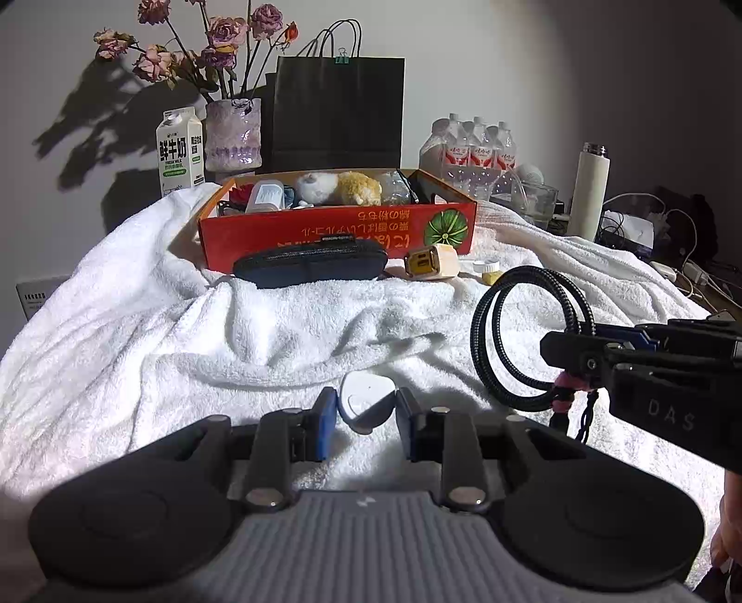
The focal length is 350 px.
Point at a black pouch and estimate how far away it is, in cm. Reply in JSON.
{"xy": [338, 256], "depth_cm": 29.6}
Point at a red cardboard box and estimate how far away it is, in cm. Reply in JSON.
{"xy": [403, 229], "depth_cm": 38.2}
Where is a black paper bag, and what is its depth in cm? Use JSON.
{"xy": [336, 112], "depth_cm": 57.7}
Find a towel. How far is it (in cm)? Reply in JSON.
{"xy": [148, 342], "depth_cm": 21.8}
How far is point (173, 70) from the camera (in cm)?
43.5
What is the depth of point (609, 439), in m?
0.175
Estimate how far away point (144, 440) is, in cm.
16.3
